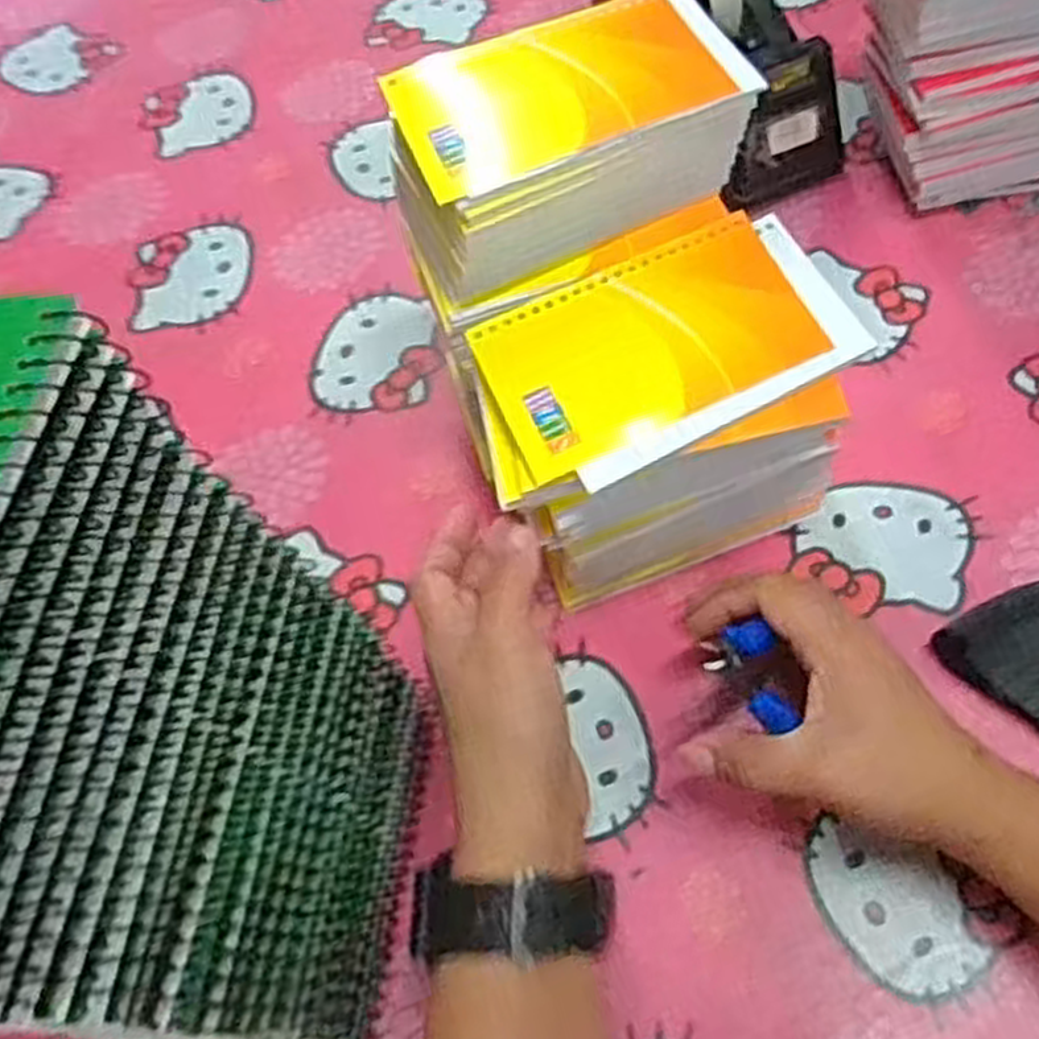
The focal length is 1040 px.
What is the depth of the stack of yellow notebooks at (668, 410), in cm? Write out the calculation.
Edges: (490, 482), (868, 328)
Real size ≈ 17.9 cm
Size in the image = √((868 − 490)² + (482 − 328)²) = 408 px
Distance from the camera = focal length × real size ÷ size in the image = 1040 × 17.9 ÷ 408 = 45.6 cm
